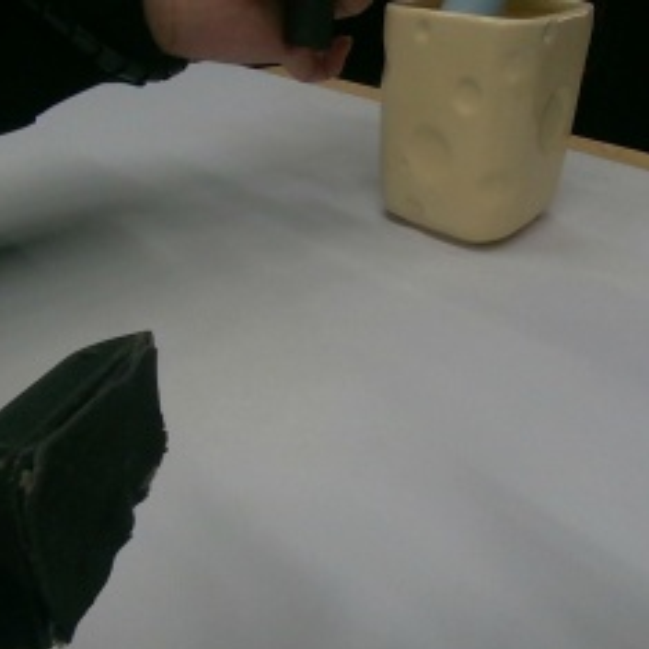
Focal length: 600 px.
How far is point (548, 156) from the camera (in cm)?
31.6
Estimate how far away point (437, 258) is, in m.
0.316
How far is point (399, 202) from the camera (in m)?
0.335
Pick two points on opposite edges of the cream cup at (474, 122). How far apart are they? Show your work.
Physical size ≈ 9.9 cm
Endpoints: (382, 122), (570, 122)
Size in pixels = 570 − 382 = 188 px
